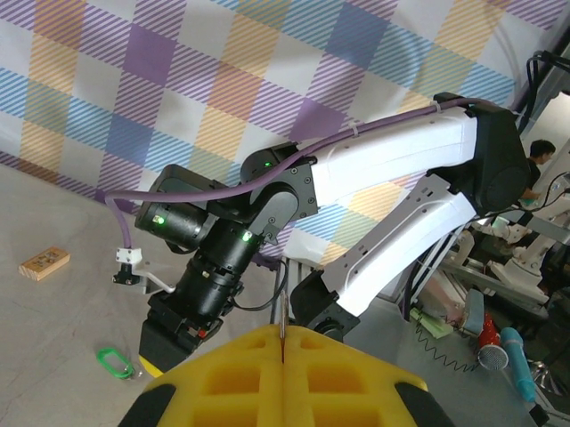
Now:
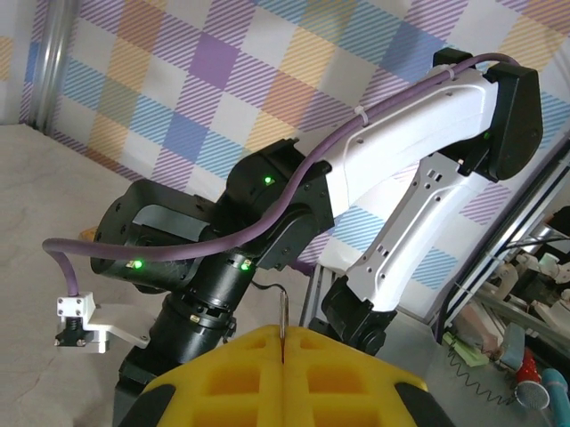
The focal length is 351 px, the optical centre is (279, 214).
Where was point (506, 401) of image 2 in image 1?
[471, 368]
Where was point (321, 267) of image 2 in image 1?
[287, 259]
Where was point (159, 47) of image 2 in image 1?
[86, 42]
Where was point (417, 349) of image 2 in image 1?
[386, 330]
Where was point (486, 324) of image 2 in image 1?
[448, 291]
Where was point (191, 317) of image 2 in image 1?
moved
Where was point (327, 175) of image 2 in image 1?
moved
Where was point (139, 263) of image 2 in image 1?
moved
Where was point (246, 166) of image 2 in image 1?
moved
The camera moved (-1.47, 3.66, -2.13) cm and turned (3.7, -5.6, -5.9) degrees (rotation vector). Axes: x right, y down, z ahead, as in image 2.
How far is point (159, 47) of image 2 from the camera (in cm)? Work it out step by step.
In image 1: (86, 42)
Lens distortion: small
With the camera's turn undone = (86, 42) rotated by (-3.7, 5.6, 5.9) degrees = (149, 60)
Disparity in y = 60 - 47 = 13 px
Pixels from centre = 60 - 214 = -154 px
Depth = (focal length * move down - pixels from centre * move ahead) / disparity = (351 * 3.66 - (-154) * (-2.13)) / 13 = (1284.66 - 328.02) / 13 = 956.64 / 13 = 73.6 cm
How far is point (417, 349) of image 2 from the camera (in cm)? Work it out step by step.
In image 1: (386, 330)
Lens distortion: small
With the camera's turn undone = (386, 330) rotated by (-3.7, 5.6, 5.9) degrees = (413, 373)
Disparity in y = 373 - 349 = 24 px
Pixels from centre = 373 - 214 = 159 px
Depth = (focal length * move down - pixels from centre * move ahead) / disparity = (351 * 3.66 - 159 * (-2.13)) / 24 = (1284.66 - (-338.67)) / 24 = 1623.33 / 24 = 67.6 cm
